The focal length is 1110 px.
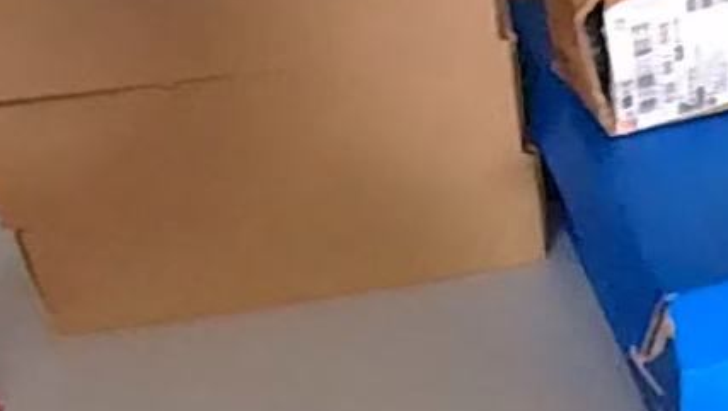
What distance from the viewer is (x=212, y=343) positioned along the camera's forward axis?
69.4cm

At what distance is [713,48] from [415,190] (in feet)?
0.68

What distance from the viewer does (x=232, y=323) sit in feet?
2.33

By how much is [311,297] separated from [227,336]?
2.41 inches

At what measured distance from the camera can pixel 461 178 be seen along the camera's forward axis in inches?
26.57

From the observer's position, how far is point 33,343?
740 millimetres

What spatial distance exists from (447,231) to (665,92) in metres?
0.18

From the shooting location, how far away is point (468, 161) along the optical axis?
26.27 inches

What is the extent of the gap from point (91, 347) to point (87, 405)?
54mm

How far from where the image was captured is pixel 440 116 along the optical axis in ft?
2.14

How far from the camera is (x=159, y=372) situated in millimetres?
678

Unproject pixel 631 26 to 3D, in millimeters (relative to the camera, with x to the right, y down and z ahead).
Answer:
(135, -90, 549)

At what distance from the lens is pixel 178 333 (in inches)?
27.67

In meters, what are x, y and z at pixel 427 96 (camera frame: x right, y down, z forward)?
(0.037, -0.064, 0.645)

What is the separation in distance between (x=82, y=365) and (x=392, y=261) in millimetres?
200

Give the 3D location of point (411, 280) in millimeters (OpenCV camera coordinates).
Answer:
(32, 48, 721)

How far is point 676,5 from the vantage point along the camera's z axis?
54.8 centimetres
